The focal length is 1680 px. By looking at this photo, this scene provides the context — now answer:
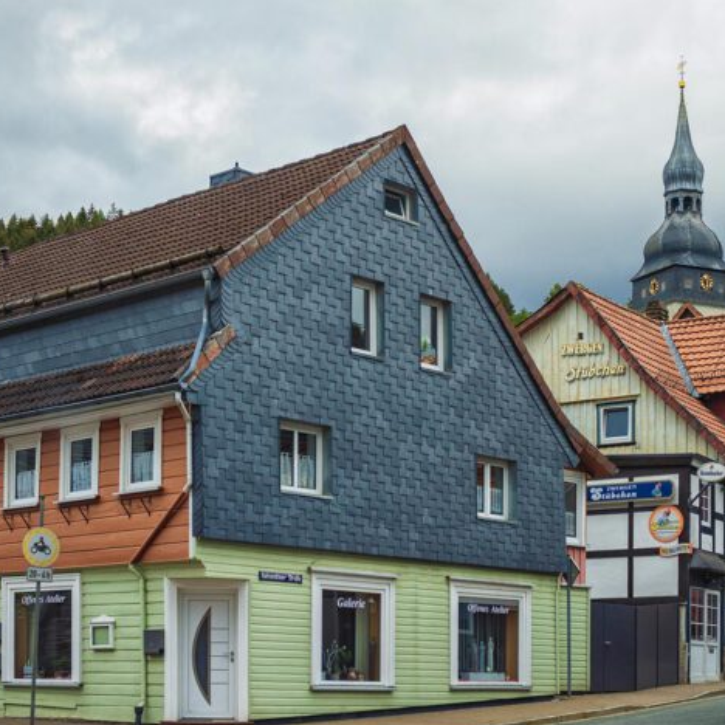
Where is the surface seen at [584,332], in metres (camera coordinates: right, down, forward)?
(5.97, -0.81, 45.12)

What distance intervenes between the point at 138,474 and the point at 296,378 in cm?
314

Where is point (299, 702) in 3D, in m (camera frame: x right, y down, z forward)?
(-1.03, 5.57, 27.52)

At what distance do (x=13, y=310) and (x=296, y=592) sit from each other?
8.18 m

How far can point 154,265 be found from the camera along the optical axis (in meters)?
28.7

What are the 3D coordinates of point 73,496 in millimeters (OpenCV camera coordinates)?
(-4833, 2242, 28050)

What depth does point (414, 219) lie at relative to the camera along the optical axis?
104ft

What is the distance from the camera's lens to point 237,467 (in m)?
26.7

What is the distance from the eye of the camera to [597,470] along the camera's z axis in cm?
3611

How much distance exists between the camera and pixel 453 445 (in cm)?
3169

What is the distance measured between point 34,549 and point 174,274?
578cm

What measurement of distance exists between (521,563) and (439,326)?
504 cm

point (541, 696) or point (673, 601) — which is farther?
point (673, 601)

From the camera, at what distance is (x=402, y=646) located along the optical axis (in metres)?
29.7

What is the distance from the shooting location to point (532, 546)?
33439mm

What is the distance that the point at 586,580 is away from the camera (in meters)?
38.9

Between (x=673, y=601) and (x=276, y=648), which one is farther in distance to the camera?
(x=673, y=601)

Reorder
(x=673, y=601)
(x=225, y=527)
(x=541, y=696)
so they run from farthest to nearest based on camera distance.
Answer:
(x=673, y=601) → (x=541, y=696) → (x=225, y=527)

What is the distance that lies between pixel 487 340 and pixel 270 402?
679cm

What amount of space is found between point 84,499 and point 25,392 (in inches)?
118

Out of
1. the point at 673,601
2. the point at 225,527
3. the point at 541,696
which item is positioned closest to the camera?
the point at 225,527

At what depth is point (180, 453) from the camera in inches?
1036
